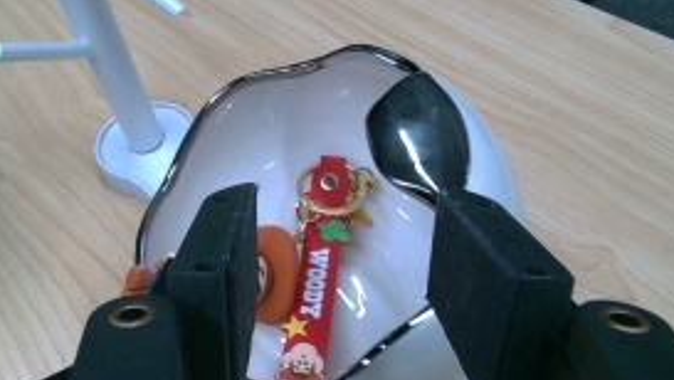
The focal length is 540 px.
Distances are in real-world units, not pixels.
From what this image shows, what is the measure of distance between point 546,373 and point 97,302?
23.1 cm

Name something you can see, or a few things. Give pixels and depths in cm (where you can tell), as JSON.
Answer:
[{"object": "bowl", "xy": [453, 181]}, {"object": "red keychain strap", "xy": [319, 287], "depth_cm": 21.7}]

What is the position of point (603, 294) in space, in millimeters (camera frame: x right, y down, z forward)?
(118, 47, 244)

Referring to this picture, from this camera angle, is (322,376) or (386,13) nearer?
(322,376)

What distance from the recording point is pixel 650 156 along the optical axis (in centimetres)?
28.8

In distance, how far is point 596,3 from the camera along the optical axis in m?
1.36

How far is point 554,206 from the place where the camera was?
27.3cm

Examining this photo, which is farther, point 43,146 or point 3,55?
point 43,146

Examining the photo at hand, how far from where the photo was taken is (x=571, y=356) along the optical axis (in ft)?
0.23

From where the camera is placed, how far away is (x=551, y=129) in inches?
11.89

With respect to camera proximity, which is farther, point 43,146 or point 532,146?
point 43,146

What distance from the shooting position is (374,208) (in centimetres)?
23.6

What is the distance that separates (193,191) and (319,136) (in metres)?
0.06

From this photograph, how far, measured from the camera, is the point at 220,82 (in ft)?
1.12

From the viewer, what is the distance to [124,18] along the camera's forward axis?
388mm

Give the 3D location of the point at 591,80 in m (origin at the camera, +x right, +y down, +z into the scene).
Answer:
(0.147, -0.063, 0.323)

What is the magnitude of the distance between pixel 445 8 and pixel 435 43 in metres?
0.04

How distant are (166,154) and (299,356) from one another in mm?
147
